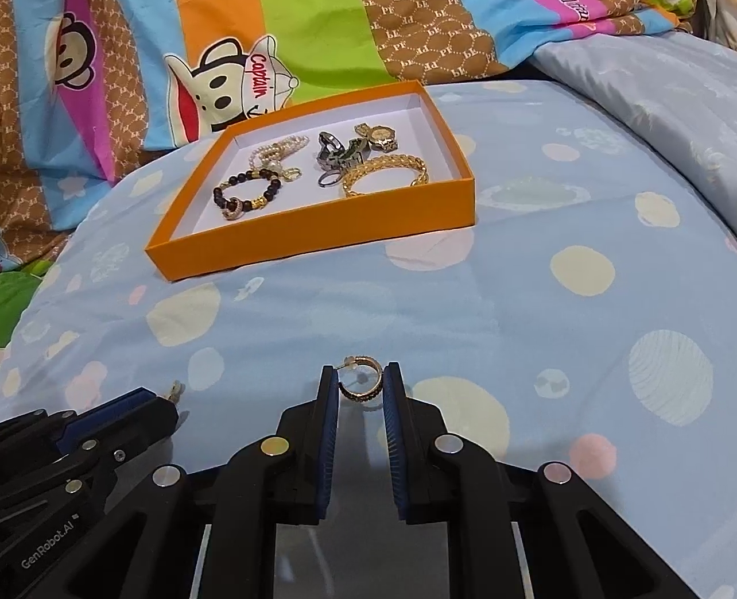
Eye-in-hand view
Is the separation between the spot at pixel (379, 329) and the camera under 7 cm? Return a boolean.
False
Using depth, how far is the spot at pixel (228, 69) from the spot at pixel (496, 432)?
Around 54.8 cm, point to point.
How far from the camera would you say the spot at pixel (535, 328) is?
14.4 cm or so.
